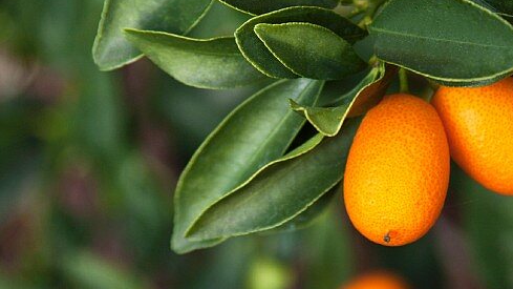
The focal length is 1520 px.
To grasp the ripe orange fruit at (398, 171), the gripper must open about 2.6 centimeters.
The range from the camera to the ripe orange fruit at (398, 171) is 38.1 centimeters.
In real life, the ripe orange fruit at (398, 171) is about 3.9 centimeters long.
